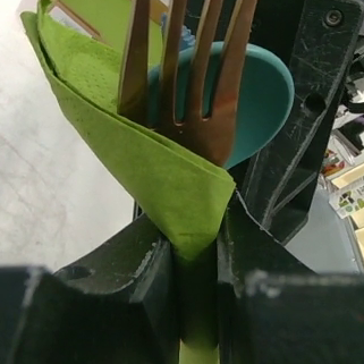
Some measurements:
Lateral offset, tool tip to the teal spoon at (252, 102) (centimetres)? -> 1.4 centimetres to the right
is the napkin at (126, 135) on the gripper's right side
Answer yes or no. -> no
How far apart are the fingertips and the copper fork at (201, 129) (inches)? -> ~1.7 inches
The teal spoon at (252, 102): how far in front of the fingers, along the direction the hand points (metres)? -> ~0.007 metres
